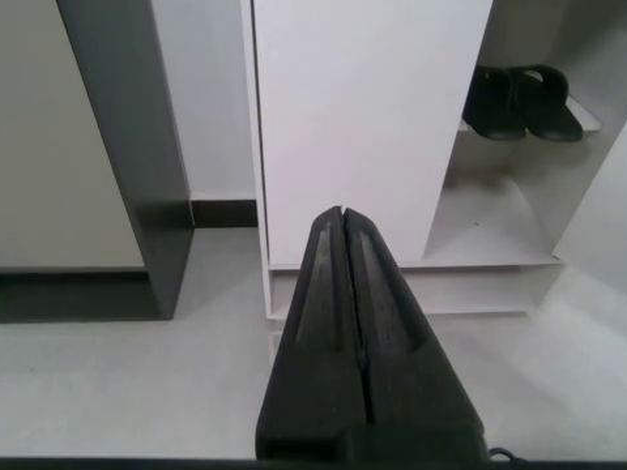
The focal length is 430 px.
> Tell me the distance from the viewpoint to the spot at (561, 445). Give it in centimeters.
59.4 centimeters from the camera.
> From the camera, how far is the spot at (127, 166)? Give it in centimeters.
Close to 54.5 centimeters.
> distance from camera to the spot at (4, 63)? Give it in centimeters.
Somewhere near 42.7 centimeters.
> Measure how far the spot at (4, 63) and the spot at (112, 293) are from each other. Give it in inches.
They're about 15.7 inches apart.
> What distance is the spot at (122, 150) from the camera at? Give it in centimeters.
52.8 centimeters.
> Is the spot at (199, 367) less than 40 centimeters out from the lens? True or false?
False.
